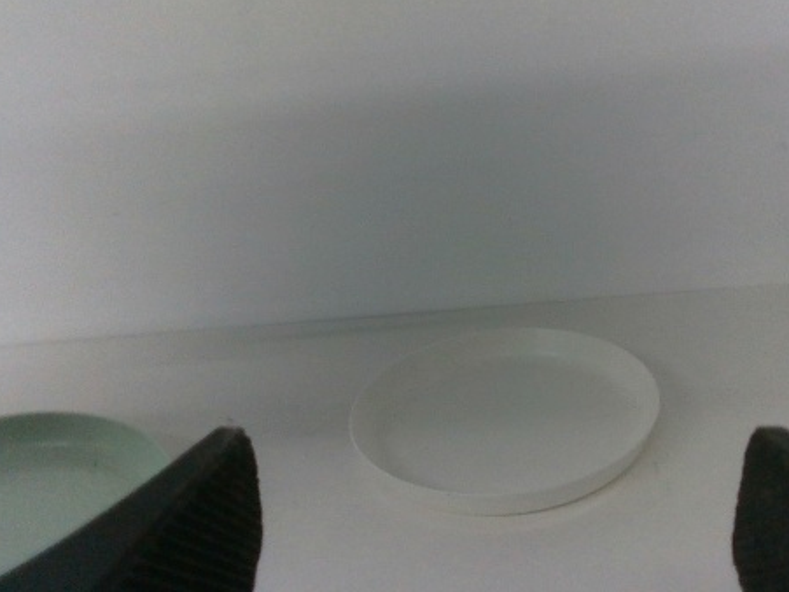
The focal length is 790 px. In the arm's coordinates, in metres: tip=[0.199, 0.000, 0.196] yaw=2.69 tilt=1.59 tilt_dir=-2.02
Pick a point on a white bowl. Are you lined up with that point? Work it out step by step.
White bowl: pixel (506, 415)
Where the gripper would land if it went straight down: below the picture
Error right in the picture ≈ 0.003 m
Error up in the picture ≈ 0.331 m
Picture right, in the arm's axes = (cos(yaw), sin(yaw)) = (cos(2.69), sin(2.69)) = (-0.900, 0.436)
Picture up, in the arm's axes = (-sin(yaw), cos(yaw)) = (-0.436, -0.900)
Move = error right * picture right + error up * picture up = 0.003 * (-0.900, 0.436) + 0.331 * (-0.436, -0.900) = (-0.147, -0.297) m
New position = tip + move = (0.199, 0.000) + (-0.147, -0.297) = (0.052, -0.297) m
Distance to move = sqrt((-0.147)^2 + (-0.297)^2) = 0.331 m
Lined up (within 0.02 m)? 0.331 >= 0.02, so no
